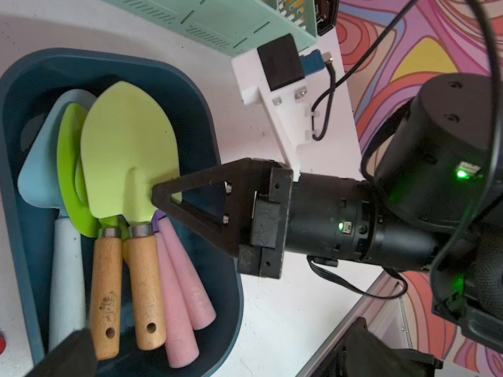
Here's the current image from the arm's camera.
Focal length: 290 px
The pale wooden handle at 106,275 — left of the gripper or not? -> yep
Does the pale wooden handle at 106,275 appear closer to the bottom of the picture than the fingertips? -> nope
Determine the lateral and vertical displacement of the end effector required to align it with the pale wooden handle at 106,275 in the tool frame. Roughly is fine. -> left: 8 centimeters, down: 7 centimeters
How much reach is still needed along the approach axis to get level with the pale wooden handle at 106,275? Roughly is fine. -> 10 centimeters
